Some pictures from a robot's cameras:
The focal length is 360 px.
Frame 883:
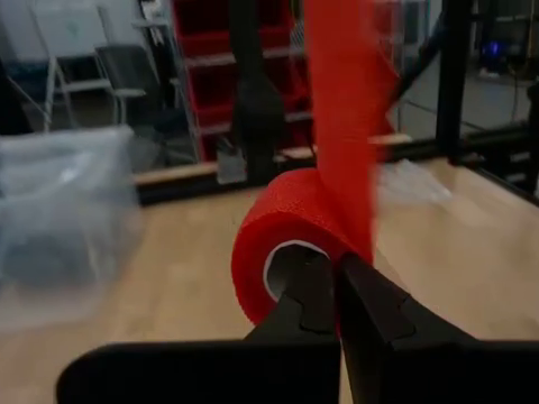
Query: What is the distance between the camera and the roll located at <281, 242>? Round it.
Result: about 0.1 m
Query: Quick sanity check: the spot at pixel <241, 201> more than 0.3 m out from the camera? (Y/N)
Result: Y
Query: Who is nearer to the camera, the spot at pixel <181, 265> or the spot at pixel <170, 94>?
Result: the spot at pixel <181, 265>
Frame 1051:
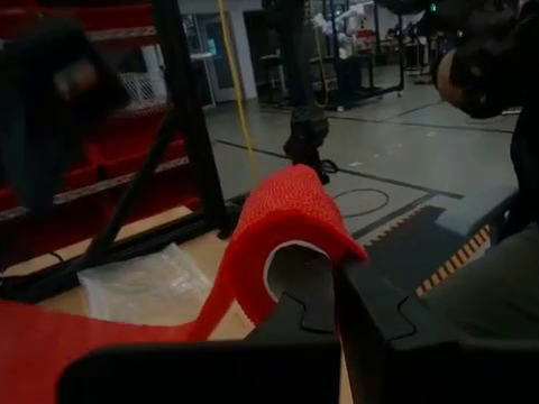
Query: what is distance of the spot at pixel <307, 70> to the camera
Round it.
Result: about 0.7 m
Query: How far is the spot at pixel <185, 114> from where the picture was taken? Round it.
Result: about 0.6 m
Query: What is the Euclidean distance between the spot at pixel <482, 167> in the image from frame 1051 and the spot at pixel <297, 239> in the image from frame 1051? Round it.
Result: about 3.2 m
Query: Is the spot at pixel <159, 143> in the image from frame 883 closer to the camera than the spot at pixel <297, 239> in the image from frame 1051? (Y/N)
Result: N
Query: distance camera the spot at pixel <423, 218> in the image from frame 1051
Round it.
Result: about 2.1 m
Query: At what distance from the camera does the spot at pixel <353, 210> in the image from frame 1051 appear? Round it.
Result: about 2.5 m
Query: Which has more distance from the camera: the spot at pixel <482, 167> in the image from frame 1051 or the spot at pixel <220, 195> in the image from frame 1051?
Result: the spot at pixel <482, 167> in the image from frame 1051
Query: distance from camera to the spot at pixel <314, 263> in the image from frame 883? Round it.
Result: about 0.1 m
